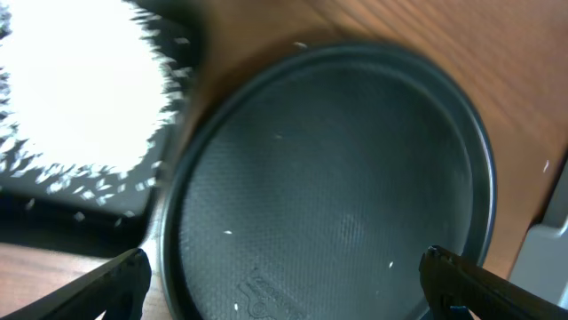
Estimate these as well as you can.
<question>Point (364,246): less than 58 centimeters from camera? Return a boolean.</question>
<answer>true</answer>
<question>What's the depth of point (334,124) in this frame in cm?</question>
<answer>As far as I can tell, point (334,124) is 27.6 centimeters from the camera.</answer>
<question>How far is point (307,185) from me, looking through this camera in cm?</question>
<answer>The estimated depth of point (307,185) from the camera is 27.7 centimeters.</answer>
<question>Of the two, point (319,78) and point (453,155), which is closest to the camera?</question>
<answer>Weighing point (319,78) against point (453,155) for camera distance, the nearer is point (319,78).</answer>
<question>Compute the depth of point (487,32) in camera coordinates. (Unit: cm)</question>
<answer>Point (487,32) lies at roughly 31.6 centimeters from the camera.</answer>
